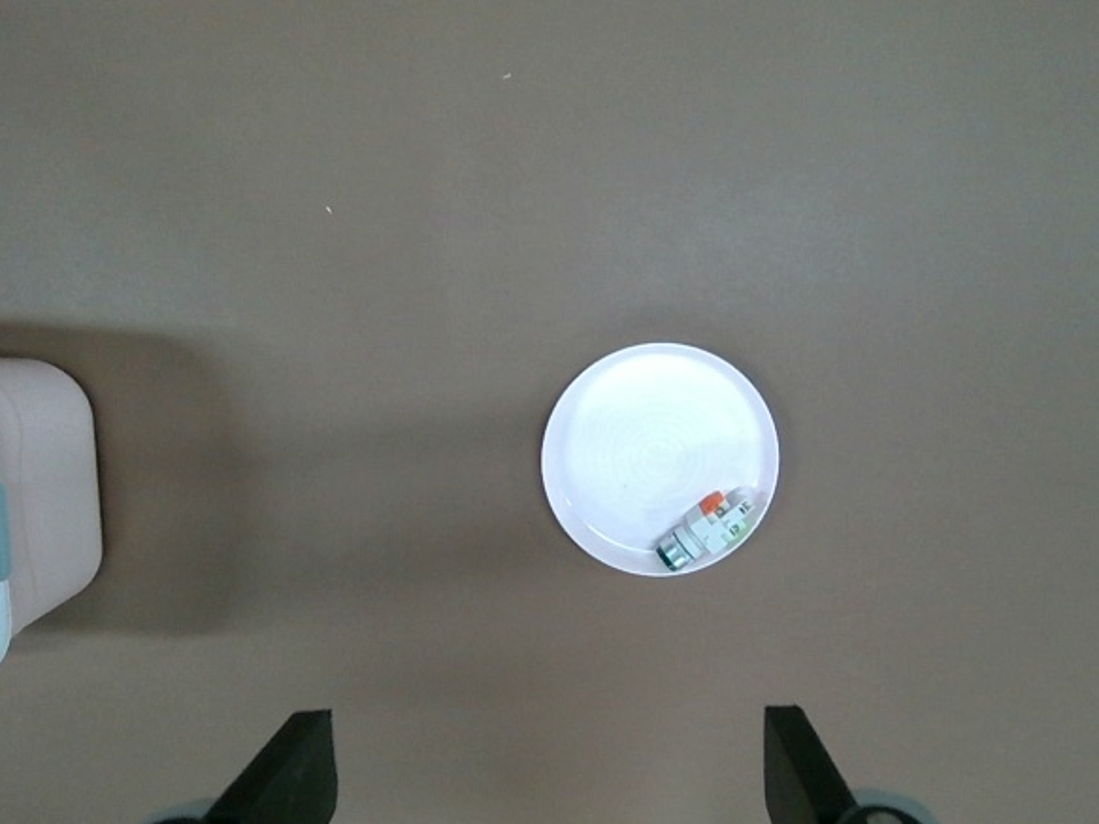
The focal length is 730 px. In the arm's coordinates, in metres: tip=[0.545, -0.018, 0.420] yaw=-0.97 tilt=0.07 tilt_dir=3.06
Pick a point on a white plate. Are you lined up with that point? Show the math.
White plate: pixel (658, 425)
Where the gripper would land: (601, 441)
Gap right in the image ≈ 0.045 m
Gap up in the image ≈ 0.013 m
Image right, in the arm's axes = (cos(yaw), sin(yaw)) = (cos(-0.97), sin(-0.97)) = (0.565, -0.825)
Image up, in the arm's axes = (-sin(yaw), cos(yaw)) = (0.825, 0.565)
Move = gap right × image right + gap up × image up = 0.045 × (0.565, -0.825) + 0.013 × (0.825, 0.565) = (0.036, -0.030) m
Target = tip + move = (0.545, -0.018) + (0.036, -0.030) = (0.581, -0.048) m
Distance to move = √(0.036² + (-0.030)²) = 0.047 m
Lined up (within 0.02 m)? 0.047 ≥ 0.02, so no
